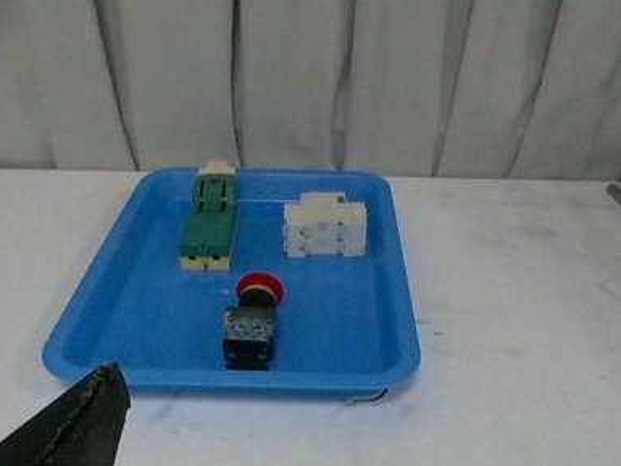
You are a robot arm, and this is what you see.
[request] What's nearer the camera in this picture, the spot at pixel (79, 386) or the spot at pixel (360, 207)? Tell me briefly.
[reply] The spot at pixel (79, 386) is closest.
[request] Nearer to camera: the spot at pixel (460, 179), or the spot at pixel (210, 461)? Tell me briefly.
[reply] The spot at pixel (210, 461) sits closer.
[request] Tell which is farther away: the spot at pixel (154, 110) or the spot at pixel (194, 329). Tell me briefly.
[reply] The spot at pixel (154, 110) lies farther out.
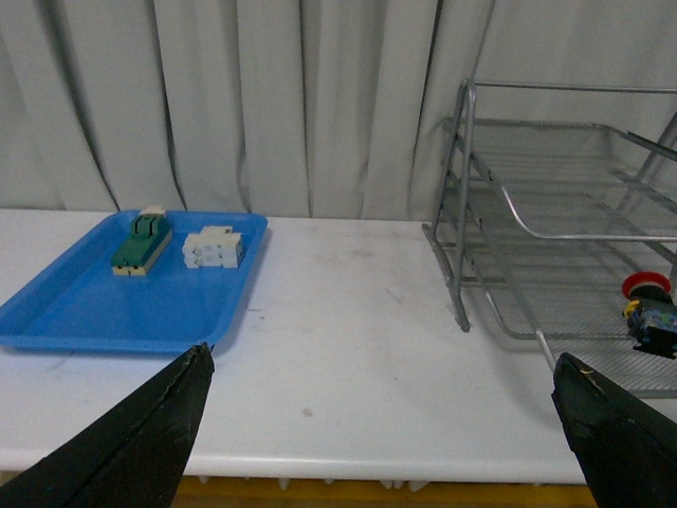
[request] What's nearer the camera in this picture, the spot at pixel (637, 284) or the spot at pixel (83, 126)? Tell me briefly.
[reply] The spot at pixel (637, 284) is closest.
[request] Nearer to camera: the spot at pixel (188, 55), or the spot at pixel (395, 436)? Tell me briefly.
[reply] The spot at pixel (395, 436) sits closer.
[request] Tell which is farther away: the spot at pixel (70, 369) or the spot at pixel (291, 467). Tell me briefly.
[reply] The spot at pixel (70, 369) lies farther out.
